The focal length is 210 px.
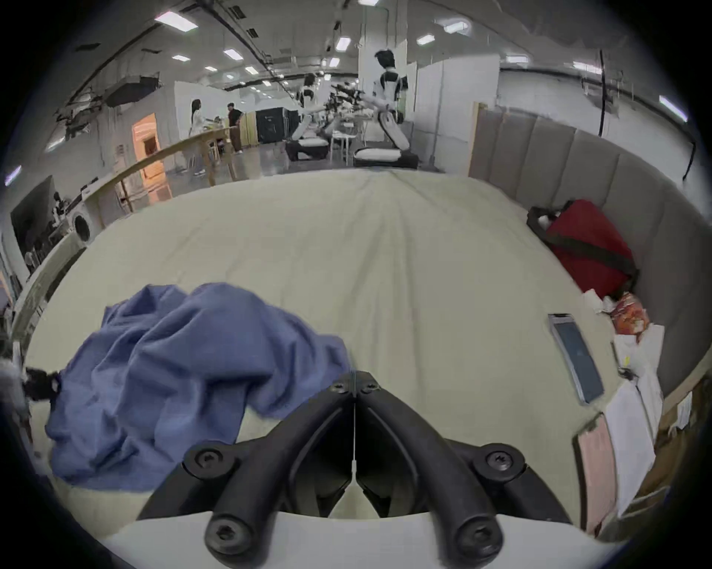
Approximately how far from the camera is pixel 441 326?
0.22 metres

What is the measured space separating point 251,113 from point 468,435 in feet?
27.40

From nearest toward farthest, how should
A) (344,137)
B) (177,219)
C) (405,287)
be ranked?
1. (405,287)
2. (177,219)
3. (344,137)

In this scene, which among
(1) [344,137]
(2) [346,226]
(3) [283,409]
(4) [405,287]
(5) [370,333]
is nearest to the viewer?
(3) [283,409]

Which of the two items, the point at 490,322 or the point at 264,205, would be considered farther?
the point at 264,205

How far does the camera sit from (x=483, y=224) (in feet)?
1.36

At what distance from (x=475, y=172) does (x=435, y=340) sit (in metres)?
0.88

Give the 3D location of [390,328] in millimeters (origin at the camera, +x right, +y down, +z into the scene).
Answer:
(36, 46, 215)

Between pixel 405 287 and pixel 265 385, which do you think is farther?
pixel 405 287

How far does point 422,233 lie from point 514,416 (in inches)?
12.47

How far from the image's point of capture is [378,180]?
634 millimetres

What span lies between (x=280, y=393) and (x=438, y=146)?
3.30m

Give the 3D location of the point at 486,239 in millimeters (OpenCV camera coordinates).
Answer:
(262, -91, 364)

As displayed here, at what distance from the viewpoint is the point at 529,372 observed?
0.544 feet

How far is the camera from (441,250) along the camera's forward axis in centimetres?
32.6

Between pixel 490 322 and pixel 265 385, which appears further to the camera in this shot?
pixel 490 322

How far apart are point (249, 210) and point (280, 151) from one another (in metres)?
3.55

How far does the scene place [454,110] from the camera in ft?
6.10

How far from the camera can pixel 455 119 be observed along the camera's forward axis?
191.2 cm

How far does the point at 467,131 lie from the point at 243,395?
9.553 feet

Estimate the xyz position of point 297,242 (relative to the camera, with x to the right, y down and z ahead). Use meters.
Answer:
(-0.097, -0.070, 0.337)

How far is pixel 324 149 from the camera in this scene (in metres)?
2.95

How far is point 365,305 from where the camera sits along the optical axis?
0.784 ft
